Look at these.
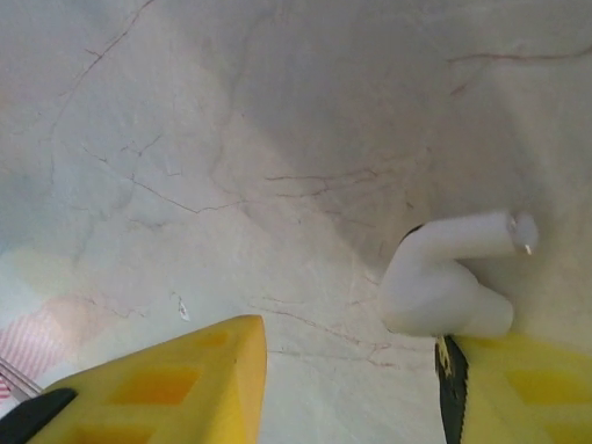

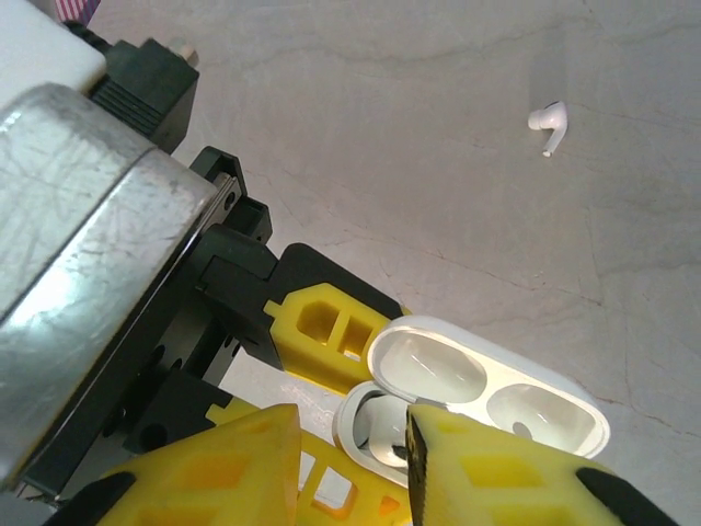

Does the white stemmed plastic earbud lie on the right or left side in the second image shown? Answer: right
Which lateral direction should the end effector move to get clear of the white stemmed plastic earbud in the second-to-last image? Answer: left
